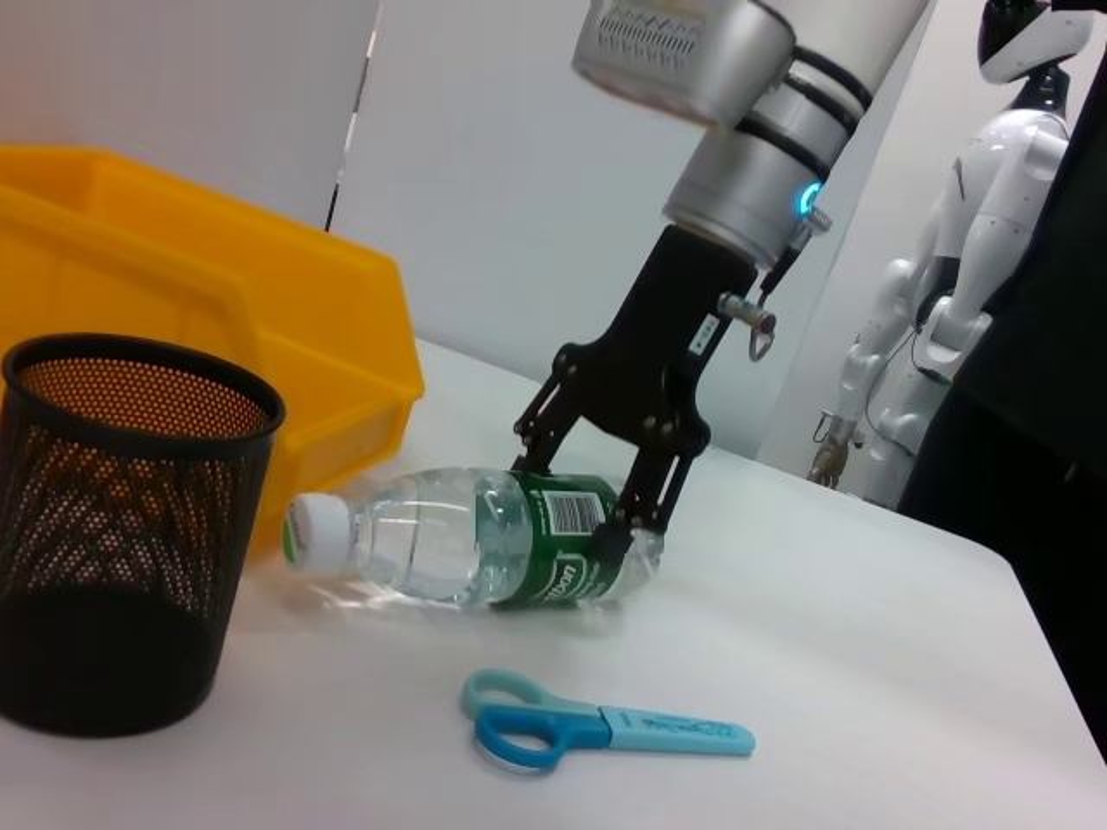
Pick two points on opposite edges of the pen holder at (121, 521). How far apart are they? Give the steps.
Actual size: about 12.9 cm
Opposite edges: (133, 733), (145, 339)
Size in the image = sqrt((145 - 133)^2 + (733 - 339)^2) = 394 px
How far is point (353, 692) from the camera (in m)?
0.390
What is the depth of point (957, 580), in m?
0.716
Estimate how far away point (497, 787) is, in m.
0.363
